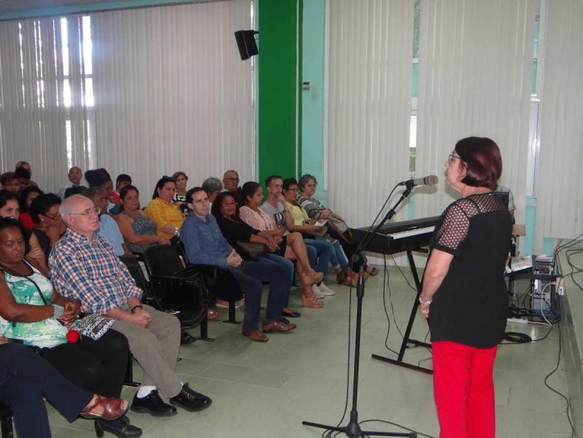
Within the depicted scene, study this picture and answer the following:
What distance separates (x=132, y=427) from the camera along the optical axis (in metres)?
2.71

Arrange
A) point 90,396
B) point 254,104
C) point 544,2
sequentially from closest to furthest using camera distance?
1. point 90,396
2. point 544,2
3. point 254,104

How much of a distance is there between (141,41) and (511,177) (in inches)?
212

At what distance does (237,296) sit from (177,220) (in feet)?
4.66

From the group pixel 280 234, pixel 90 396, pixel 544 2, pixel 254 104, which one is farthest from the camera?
pixel 254 104

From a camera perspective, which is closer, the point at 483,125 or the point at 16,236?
the point at 16,236

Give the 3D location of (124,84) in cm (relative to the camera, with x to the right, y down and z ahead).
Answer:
(-247, -199, 800)

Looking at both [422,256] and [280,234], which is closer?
[280,234]

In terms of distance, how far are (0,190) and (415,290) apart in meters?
4.01

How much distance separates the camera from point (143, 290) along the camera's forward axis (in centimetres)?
368

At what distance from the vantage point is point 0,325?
248 centimetres

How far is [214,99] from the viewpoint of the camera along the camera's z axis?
7.61m

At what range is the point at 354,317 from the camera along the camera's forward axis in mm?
4676

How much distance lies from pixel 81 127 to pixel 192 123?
1869mm

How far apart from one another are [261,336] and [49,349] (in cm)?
178

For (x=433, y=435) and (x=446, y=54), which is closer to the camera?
(x=433, y=435)

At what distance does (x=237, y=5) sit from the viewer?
24.0 ft

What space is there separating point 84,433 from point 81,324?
0.55 m

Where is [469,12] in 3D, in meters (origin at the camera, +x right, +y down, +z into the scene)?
(2.09, -2.42, 6.34)

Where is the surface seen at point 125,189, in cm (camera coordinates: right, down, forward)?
(-145, -26, 472)

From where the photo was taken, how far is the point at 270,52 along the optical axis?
6703 millimetres

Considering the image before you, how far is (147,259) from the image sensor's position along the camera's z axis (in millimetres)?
3766

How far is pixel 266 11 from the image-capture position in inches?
261
